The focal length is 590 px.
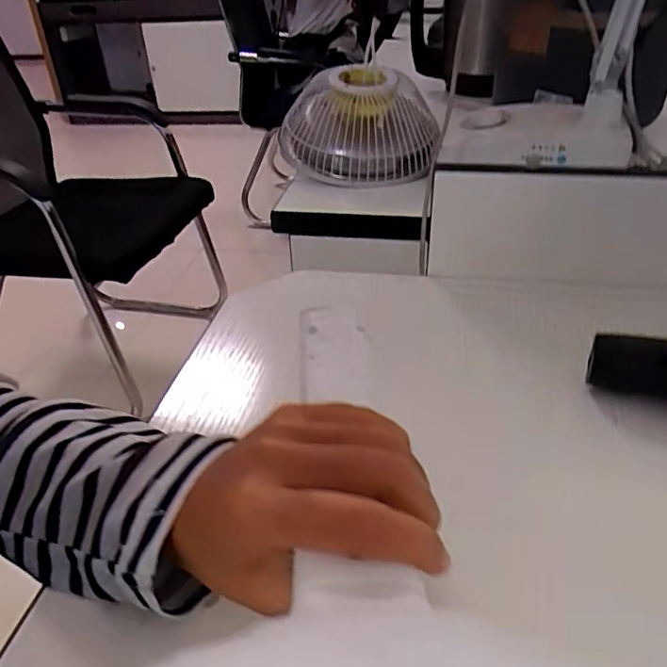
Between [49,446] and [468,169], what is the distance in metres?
0.338

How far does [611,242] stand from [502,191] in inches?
3.55

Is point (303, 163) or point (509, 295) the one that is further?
point (303, 163)

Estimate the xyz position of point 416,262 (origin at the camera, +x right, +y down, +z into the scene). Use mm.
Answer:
(88, -75, 620)

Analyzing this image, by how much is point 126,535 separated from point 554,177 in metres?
0.367

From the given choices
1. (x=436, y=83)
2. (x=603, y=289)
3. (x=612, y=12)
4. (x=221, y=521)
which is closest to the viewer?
(x=221, y=521)

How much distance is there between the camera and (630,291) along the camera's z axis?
46.5cm

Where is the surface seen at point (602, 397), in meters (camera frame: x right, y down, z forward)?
(0.163, 0.039, 0.358)

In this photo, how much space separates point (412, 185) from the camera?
67.5 centimetres

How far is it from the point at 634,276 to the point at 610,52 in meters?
0.255

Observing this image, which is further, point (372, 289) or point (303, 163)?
point (303, 163)

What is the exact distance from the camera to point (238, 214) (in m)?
2.683

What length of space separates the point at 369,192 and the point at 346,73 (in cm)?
17.1

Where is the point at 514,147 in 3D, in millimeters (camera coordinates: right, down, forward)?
(185, -189, 599)

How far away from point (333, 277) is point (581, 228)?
199 mm

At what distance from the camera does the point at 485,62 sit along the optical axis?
1.059 metres

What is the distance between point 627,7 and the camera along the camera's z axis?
543 mm

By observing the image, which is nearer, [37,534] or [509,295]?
[37,534]

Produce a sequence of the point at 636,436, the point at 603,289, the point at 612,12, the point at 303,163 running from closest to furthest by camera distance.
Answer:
the point at 636,436
the point at 603,289
the point at 612,12
the point at 303,163

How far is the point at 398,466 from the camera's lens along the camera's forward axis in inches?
7.95

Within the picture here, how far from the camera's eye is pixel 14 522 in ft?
0.895

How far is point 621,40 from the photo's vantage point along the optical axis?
0.557 metres

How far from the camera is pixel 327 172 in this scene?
2.191ft
